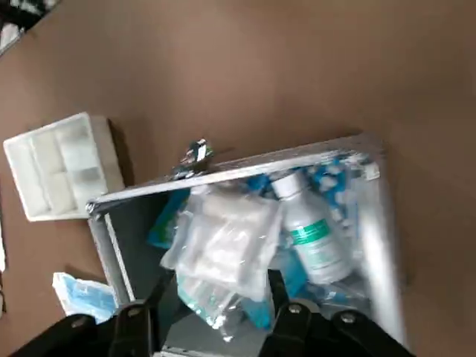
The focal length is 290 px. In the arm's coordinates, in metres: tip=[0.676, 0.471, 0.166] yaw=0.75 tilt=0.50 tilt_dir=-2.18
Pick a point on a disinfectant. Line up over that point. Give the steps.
Disinfectant: at (313, 238)
Where the gripper would land: (288, 217)
Offset right in the image ~ 0.022 m
Offset up in the image ~ -0.014 m
Image right, in the arm's axes = (cos(yaw), sin(yaw)) = (cos(0.75), sin(0.75)) = (0.732, 0.682)
Image up, in the arm's axes = (-sin(yaw), cos(yaw)) = (-0.682, 0.732)
Move = offset right * image right + offset up * image up = 0.022 * (0.732, 0.682) + (-0.014) * (-0.682, 0.732) = (0.026, 0.005) m
Target = tip + move = (0.676, 0.471) + (0.026, 0.005) = (0.702, 0.476) m
Distance to move = sqrt(0.026**2 + 0.005**2) = 0.026 m
Lined up before the move (within 0.02 m)? 0.026 >= 0.02, so no
